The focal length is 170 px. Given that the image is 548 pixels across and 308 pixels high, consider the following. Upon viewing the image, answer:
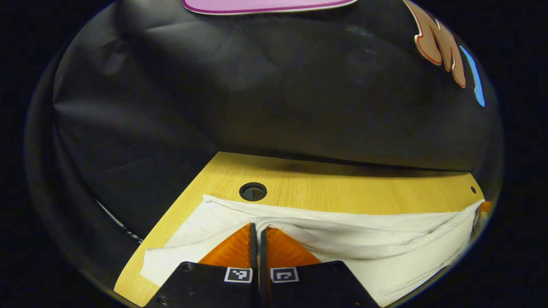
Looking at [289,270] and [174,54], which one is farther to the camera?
[174,54]

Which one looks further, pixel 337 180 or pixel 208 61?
pixel 337 180

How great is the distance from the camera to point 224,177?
300 mm

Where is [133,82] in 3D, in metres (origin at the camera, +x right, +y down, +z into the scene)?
(-0.276, -0.164, 0.202)

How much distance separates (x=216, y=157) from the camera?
0.350 metres

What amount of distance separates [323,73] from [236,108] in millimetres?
151

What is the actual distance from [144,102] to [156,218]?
36.0 centimetres

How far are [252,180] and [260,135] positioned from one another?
0.319ft

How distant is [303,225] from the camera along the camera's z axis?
0.549 ft

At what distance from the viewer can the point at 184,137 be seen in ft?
1.028

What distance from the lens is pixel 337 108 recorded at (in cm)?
22.5

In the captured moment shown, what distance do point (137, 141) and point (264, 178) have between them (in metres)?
0.291

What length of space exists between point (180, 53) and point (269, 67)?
5.69 inches

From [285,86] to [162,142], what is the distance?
287mm

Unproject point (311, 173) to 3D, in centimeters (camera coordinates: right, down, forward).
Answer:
(7.5, 4.3, 31.5)

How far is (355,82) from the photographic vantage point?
0.611 ft

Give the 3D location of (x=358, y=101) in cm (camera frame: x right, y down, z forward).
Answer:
(12.8, -8.8, 20.8)

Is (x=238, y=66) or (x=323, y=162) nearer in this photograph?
(x=238, y=66)

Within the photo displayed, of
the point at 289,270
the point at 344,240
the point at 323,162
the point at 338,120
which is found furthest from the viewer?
the point at 323,162

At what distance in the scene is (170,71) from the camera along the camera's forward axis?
0.200 meters

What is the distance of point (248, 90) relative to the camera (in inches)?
8.83

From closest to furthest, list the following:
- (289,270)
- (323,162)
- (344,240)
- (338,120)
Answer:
(289,270)
(344,240)
(338,120)
(323,162)

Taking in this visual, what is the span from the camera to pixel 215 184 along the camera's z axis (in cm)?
28.4
